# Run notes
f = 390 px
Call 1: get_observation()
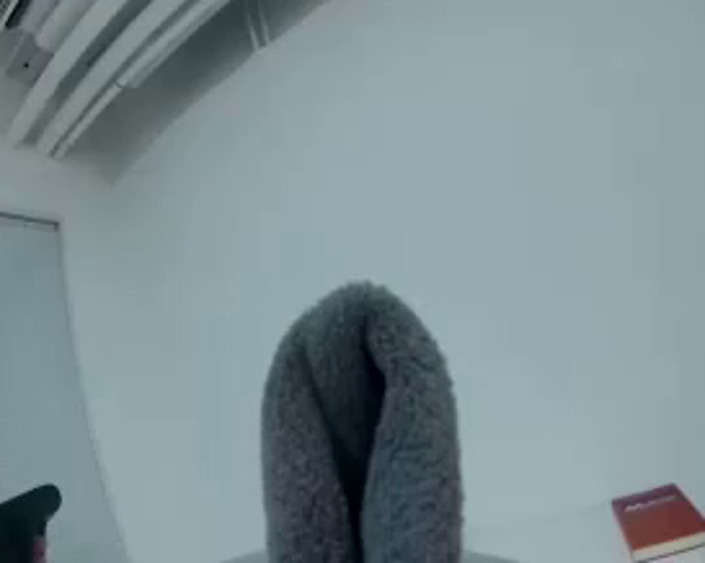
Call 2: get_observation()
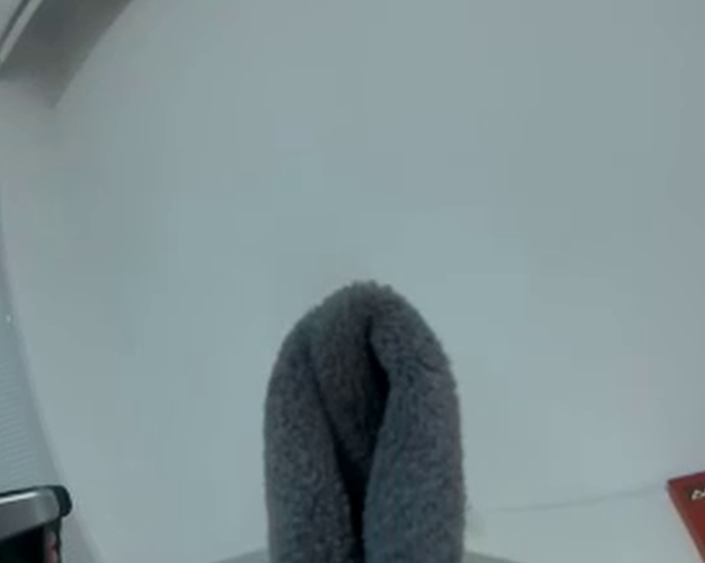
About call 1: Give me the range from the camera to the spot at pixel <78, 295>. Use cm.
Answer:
156.1 centimeters from the camera.
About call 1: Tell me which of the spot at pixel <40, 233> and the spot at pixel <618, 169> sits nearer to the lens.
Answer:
The nearer one is the spot at pixel <618, 169>.
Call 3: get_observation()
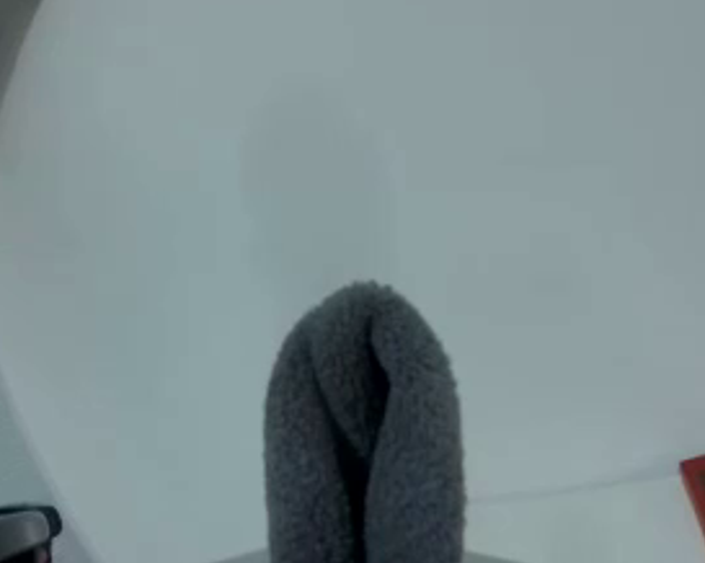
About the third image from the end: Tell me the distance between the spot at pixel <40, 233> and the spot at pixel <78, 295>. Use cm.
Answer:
About 34.7 centimeters.
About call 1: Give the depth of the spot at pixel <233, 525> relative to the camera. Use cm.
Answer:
118.0 centimeters or so.
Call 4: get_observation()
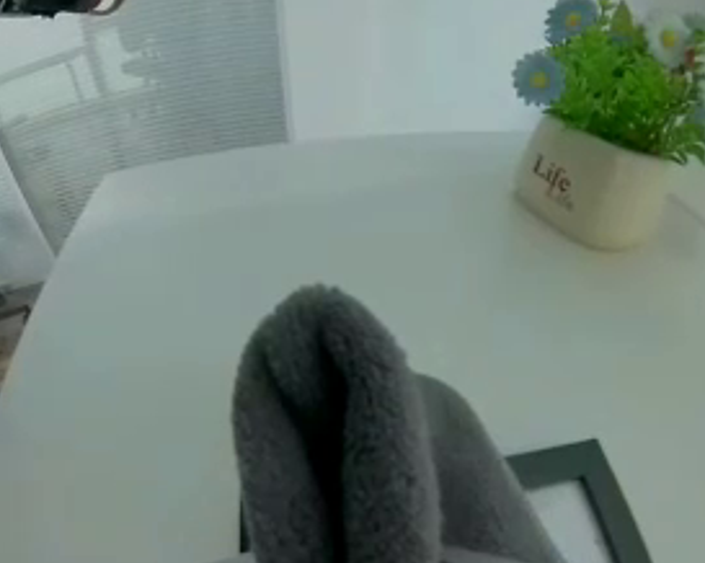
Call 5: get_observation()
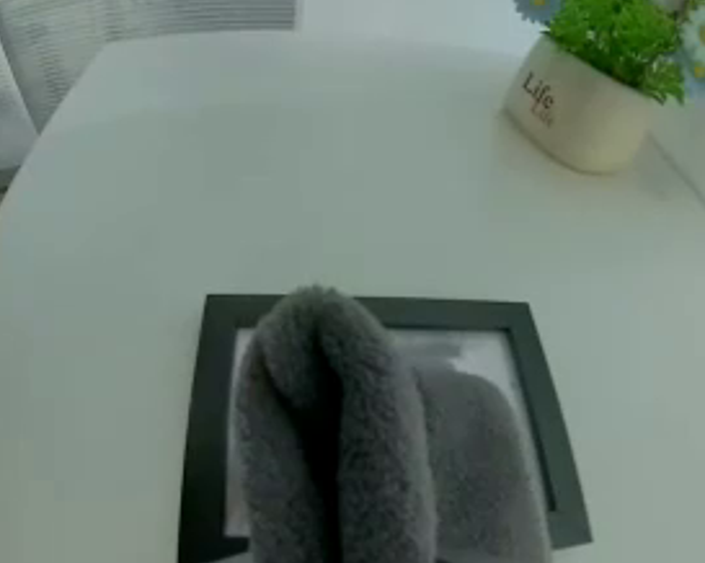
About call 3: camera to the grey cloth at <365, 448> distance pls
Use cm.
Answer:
Roughly 6.8 centimeters.
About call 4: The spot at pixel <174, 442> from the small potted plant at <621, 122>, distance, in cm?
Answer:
About 33.9 centimeters.
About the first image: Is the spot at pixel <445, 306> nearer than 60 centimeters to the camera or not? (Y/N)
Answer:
N
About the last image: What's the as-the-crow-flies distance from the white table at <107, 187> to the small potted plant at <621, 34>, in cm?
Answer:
About 36.5 centimeters apart.
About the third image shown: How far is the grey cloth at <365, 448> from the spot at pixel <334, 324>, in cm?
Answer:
I get 2.4 centimeters.
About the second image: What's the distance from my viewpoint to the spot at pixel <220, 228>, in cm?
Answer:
The camera is 97.9 centimeters from the spot at pixel <220, 228>.
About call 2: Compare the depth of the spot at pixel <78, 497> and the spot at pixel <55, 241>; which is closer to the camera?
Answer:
Closer: the spot at pixel <78, 497>
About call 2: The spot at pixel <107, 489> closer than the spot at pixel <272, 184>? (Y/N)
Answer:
N
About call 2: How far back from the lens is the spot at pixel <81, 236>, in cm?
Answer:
Approximately 125.4 centimeters.
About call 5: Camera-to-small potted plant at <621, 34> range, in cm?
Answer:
23.6 centimeters, roughly.
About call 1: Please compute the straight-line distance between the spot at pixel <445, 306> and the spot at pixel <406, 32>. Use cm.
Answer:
Close to 90.5 centimeters.
